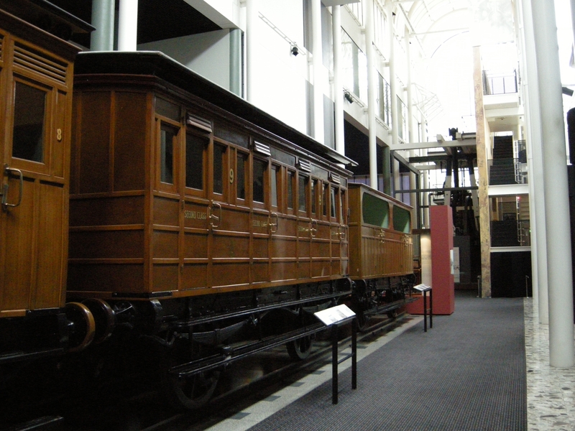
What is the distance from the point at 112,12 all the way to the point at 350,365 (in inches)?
252

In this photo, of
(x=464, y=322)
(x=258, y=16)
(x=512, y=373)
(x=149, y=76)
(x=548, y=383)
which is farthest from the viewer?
(x=464, y=322)

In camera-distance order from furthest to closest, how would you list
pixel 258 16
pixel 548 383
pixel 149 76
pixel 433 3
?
pixel 433 3 → pixel 258 16 → pixel 548 383 → pixel 149 76

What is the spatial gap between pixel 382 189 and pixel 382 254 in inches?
629

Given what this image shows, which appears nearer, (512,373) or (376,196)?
(512,373)

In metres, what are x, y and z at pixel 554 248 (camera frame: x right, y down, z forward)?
(3.41, 0.42, 7.08)

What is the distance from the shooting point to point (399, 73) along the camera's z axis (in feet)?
99.5

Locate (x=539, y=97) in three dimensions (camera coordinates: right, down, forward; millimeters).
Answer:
(3300, -1549, 7266)

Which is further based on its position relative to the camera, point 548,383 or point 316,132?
point 316,132

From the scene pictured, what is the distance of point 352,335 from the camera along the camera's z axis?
23.3ft

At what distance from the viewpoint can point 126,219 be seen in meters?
5.28

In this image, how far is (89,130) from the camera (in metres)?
5.52

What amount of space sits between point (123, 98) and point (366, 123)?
17.9 meters

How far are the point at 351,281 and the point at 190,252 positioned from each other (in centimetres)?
566

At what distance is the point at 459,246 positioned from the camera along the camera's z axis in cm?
2627

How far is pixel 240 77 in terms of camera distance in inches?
460

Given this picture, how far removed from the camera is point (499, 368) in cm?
823

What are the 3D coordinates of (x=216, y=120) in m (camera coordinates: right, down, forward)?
(-0.81, -1.09, 6.34)

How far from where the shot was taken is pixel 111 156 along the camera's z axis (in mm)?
5406

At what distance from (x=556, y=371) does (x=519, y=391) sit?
0.69m

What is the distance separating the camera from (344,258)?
10.5m

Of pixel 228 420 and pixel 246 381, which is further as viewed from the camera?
pixel 246 381

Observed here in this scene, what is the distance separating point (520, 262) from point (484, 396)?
59.6ft
